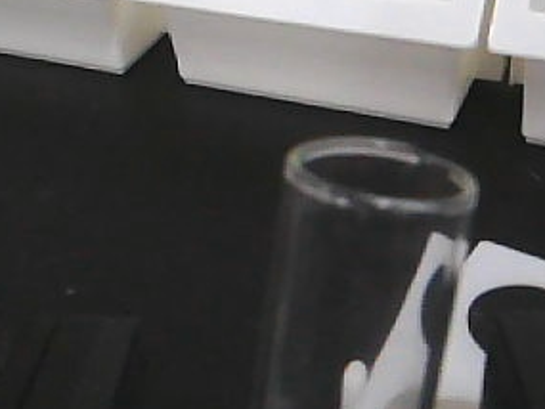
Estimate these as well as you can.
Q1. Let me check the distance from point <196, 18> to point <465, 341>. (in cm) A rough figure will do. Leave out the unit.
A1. 26

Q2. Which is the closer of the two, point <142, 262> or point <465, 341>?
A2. point <465, 341>

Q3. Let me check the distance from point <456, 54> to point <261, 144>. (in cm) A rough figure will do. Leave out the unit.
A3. 9

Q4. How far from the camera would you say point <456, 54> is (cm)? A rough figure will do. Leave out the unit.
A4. 36

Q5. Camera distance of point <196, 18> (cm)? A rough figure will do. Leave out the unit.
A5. 40

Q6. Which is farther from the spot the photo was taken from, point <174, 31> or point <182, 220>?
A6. point <174, 31>

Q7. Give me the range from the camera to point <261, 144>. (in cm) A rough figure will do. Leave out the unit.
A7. 39

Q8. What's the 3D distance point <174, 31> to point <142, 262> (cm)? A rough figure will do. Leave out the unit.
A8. 12

